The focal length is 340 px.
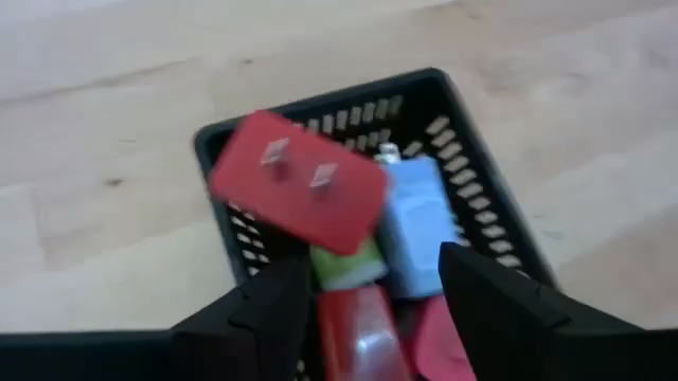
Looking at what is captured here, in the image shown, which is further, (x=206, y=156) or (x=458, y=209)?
(x=458, y=209)

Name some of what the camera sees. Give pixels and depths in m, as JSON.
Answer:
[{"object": "light blue block", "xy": [418, 238], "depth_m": 0.141}]

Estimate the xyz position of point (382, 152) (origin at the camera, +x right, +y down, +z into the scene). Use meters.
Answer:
(0.019, -0.019, 0.158)

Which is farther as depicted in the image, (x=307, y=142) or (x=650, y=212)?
(x=650, y=212)

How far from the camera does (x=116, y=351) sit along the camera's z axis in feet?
0.116

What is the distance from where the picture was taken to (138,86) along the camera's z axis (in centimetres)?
18.9

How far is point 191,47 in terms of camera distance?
0.201m

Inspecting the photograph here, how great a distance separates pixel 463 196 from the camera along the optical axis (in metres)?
0.160

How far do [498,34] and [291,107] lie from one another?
18.1 centimetres

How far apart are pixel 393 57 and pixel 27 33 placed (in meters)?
0.209

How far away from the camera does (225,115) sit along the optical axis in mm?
192

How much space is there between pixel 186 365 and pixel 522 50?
277 mm

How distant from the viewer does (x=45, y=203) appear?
0.538 ft

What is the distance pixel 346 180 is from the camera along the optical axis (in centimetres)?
10.4

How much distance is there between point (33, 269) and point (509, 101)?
27.8 centimetres

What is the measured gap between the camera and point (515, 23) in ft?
0.810

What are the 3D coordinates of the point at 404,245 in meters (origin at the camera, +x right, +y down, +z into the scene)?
(0.025, 0.021, 0.141)

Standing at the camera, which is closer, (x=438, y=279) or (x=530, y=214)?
(x=438, y=279)
